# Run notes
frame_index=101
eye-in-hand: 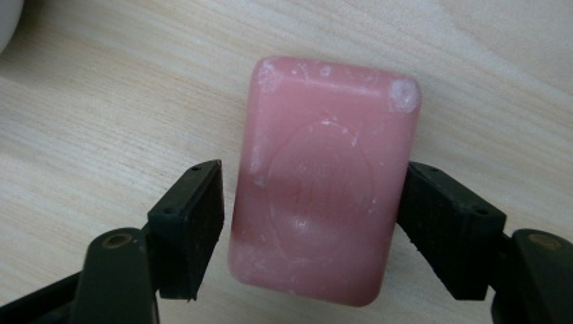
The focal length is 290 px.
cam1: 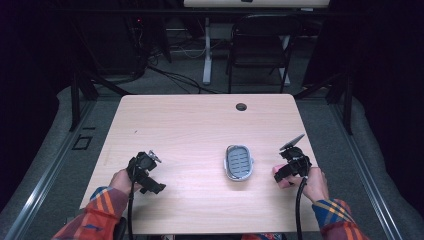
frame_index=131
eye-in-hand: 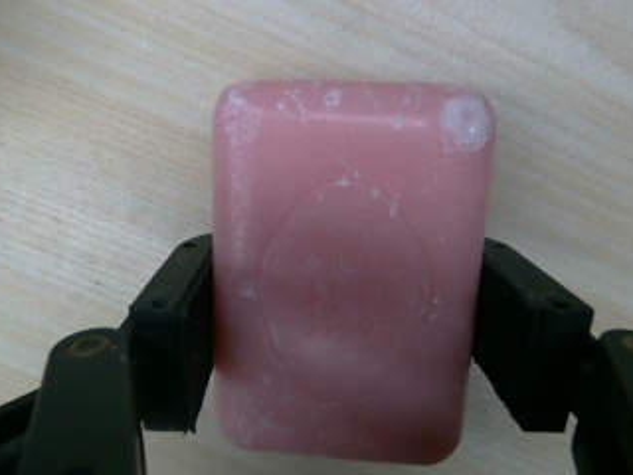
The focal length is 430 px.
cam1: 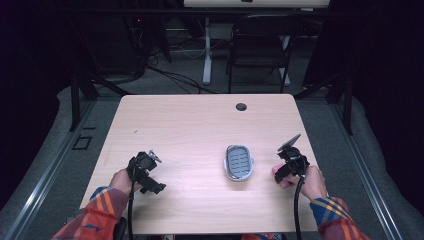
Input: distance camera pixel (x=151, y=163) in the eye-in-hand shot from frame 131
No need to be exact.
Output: 4 in
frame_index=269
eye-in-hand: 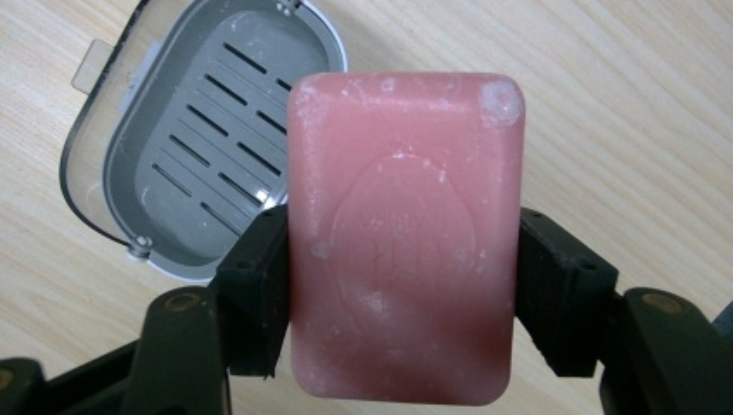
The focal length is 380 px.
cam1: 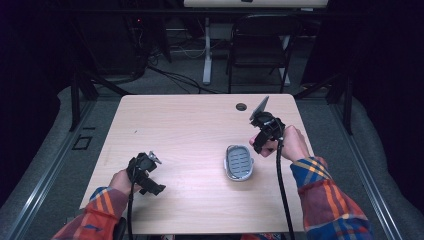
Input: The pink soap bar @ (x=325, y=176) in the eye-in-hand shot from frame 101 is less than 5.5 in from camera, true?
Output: yes
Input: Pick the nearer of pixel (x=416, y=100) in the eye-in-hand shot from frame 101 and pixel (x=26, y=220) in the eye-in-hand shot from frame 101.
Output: pixel (x=416, y=100) in the eye-in-hand shot from frame 101
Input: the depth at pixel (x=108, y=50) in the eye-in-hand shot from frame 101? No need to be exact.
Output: 5 in
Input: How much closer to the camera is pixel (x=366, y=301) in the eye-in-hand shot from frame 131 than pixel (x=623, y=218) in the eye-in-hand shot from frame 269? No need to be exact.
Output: 5 in
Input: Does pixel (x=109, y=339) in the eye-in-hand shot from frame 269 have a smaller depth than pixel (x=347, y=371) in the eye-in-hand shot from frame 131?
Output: no
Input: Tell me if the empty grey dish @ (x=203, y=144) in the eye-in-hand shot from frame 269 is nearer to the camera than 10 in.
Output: yes
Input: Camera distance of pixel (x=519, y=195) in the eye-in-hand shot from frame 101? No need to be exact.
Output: 5 in
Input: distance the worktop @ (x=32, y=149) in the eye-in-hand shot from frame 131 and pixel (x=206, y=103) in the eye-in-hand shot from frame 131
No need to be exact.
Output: 2 in
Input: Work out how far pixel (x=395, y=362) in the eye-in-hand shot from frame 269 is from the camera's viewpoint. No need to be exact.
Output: 3 in
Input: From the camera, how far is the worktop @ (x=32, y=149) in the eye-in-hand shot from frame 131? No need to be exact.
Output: 4 in
